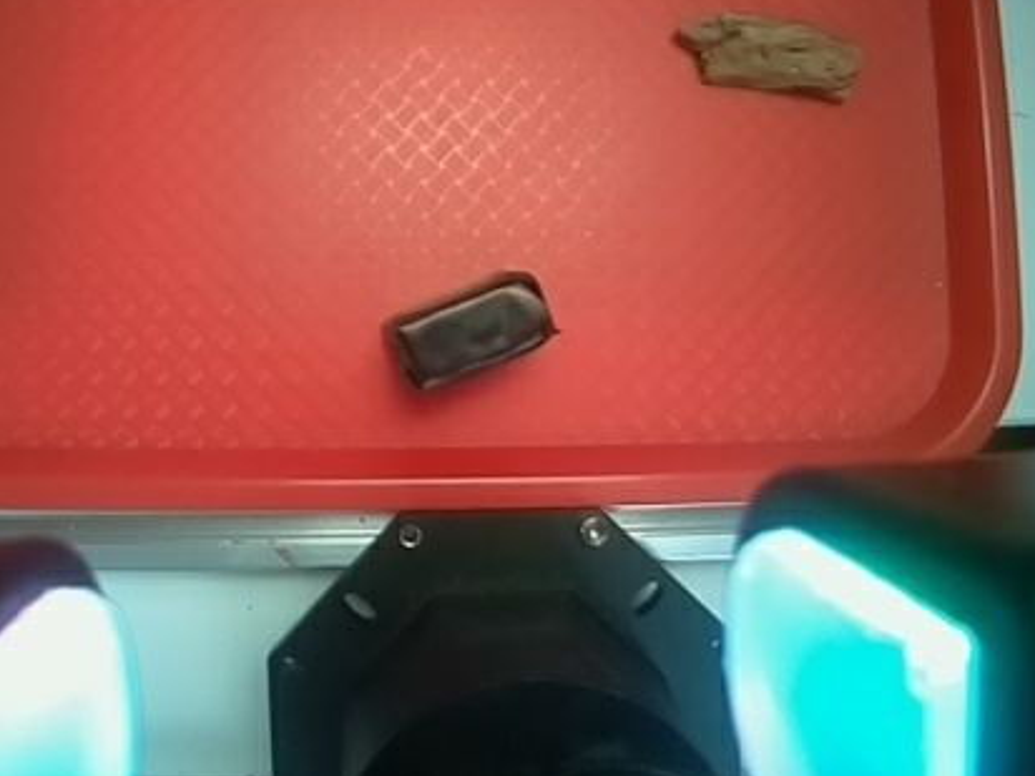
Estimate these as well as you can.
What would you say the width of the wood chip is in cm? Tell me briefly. 2.6 cm wide.
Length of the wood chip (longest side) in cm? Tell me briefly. About 6.5 cm.
